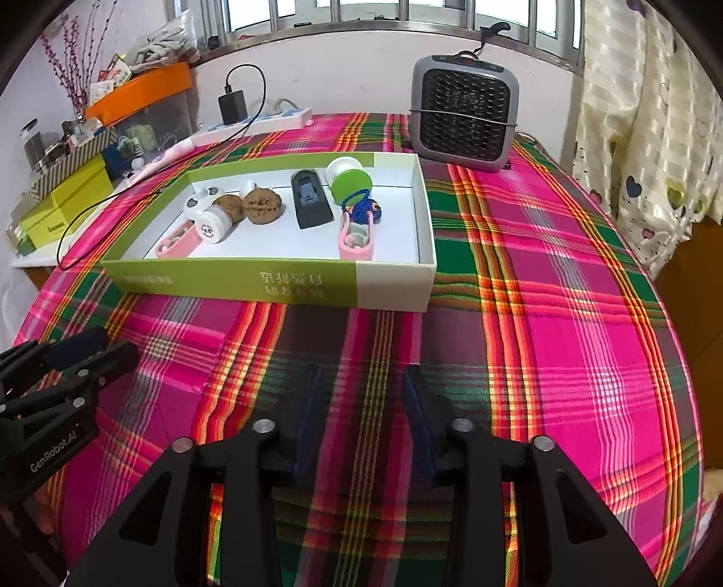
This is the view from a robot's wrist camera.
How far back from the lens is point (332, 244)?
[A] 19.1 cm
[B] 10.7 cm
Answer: [A] 19.1 cm
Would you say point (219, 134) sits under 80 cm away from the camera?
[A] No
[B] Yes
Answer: [B] Yes
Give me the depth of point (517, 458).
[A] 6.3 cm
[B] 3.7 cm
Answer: [A] 6.3 cm
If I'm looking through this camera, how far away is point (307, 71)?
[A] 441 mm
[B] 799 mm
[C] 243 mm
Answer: [A] 441 mm
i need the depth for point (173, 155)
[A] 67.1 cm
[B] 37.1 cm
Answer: [B] 37.1 cm
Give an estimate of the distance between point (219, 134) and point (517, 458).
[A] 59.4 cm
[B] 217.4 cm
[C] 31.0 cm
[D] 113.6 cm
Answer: [A] 59.4 cm
